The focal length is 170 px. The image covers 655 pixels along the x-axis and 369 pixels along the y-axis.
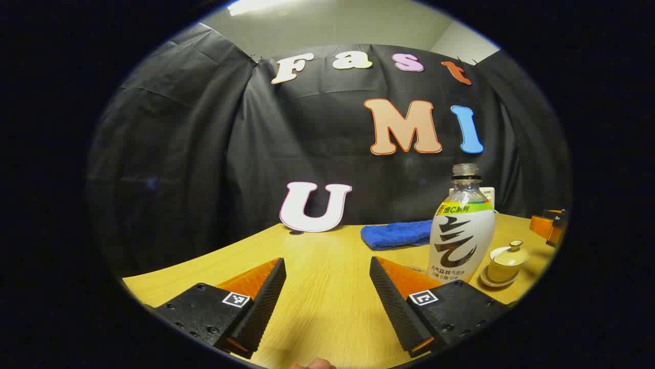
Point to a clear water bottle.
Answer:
[463, 230]

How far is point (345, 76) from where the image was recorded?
2.388ft

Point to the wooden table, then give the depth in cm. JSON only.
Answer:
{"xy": [328, 257], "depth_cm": 38.2}

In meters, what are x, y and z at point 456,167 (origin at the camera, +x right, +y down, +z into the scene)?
(0.119, -0.021, 0.115)

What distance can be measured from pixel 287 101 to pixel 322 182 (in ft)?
1.87

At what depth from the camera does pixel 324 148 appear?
756 mm

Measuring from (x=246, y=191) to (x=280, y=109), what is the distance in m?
0.54

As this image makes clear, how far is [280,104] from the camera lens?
79.8 centimetres

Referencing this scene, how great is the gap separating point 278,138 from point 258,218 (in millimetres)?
486

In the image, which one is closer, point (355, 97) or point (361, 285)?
point (361, 285)

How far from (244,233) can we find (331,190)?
544 mm

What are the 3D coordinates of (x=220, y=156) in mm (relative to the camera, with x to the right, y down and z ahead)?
(-550, -185, 704)

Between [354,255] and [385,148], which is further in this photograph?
[385,148]

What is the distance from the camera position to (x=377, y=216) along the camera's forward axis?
2.300ft

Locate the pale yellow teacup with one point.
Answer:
(507, 261)

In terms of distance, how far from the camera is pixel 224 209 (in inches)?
29.80

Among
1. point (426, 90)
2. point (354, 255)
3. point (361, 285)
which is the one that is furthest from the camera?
point (426, 90)

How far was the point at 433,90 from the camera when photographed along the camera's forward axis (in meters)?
0.57

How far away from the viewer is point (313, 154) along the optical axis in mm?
768

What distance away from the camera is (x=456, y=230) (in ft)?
0.32
